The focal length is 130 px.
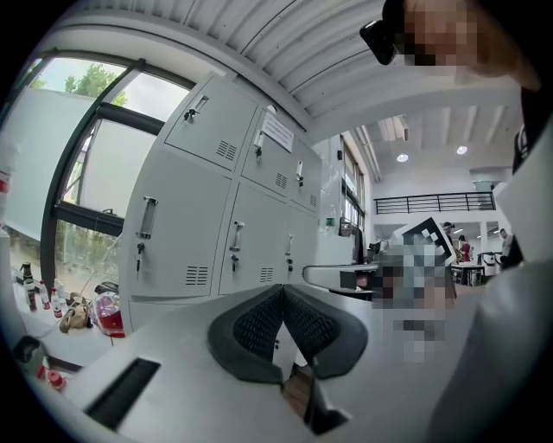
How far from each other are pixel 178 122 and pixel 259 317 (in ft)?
1.81

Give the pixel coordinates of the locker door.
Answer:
(254, 247)

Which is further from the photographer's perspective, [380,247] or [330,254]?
[330,254]

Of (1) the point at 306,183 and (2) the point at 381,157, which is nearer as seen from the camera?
(1) the point at 306,183

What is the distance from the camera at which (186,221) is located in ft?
1.10

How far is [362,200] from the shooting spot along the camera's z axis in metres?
5.11

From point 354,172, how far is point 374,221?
8.393 feet

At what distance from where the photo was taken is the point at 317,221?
84.1cm

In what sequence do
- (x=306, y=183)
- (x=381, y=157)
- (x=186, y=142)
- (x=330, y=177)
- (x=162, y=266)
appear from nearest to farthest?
(x=162, y=266)
(x=186, y=142)
(x=306, y=183)
(x=330, y=177)
(x=381, y=157)

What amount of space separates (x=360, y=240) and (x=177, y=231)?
259.9cm

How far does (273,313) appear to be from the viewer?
0.291 feet

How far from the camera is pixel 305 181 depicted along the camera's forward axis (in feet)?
2.49

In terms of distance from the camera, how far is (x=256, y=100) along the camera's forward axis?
0.51 m

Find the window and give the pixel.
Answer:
[86, 173]

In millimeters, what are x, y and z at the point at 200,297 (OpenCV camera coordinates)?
(-253, 248, 354)

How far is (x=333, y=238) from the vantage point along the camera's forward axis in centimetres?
85.7

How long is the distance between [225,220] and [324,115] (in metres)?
1.88

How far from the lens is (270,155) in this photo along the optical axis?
0.57 meters

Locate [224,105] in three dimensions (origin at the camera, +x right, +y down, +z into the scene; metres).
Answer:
(-0.222, -0.476, 0.407)
